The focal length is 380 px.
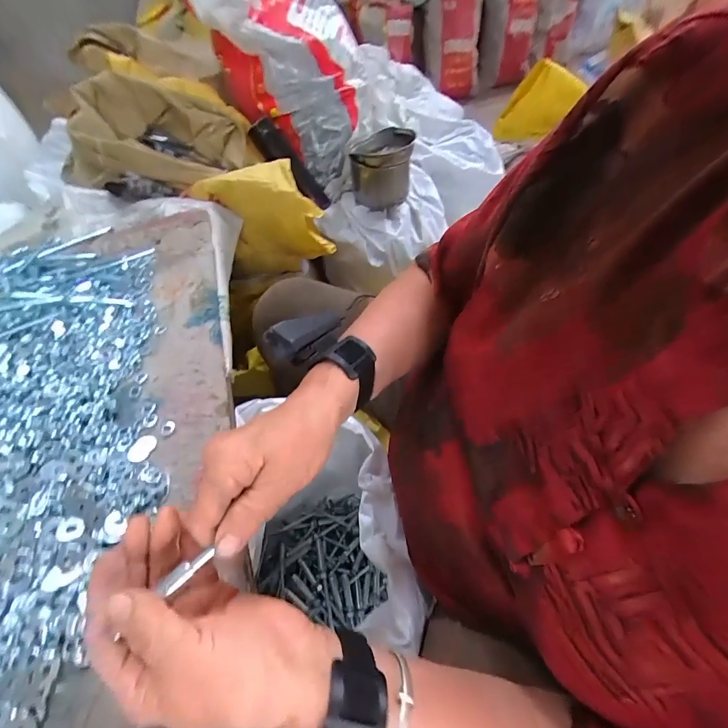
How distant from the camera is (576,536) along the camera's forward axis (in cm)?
20.5

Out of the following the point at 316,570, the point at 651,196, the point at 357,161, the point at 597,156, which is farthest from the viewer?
the point at 357,161

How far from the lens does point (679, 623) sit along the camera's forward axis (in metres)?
0.169

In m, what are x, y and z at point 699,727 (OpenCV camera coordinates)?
(0.149, 0.161, 0.170)

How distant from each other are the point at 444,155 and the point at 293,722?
1.176 meters

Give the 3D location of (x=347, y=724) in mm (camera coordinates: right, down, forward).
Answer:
(-9, 195, 206)

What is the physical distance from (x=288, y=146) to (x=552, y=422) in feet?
2.966

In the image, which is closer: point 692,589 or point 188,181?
point 692,589

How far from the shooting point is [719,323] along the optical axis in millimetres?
160

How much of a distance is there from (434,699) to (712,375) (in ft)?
0.757

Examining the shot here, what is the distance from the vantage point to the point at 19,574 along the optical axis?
0.974ft

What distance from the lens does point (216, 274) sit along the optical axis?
52.9 cm

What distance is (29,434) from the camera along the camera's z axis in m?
0.363

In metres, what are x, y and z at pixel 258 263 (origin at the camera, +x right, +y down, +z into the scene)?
(-0.215, -0.204, 0.779)

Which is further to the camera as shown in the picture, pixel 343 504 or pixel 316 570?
pixel 343 504

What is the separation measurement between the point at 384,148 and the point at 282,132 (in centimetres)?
24.0

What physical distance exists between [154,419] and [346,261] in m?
0.562

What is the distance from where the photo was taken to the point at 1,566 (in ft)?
0.977

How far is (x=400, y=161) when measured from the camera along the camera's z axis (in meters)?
0.811

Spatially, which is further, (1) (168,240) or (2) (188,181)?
(2) (188,181)

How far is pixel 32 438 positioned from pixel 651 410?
0.484 meters

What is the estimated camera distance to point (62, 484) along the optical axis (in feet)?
1.126

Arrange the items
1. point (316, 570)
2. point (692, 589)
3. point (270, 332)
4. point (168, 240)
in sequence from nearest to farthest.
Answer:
point (692, 589), point (270, 332), point (168, 240), point (316, 570)
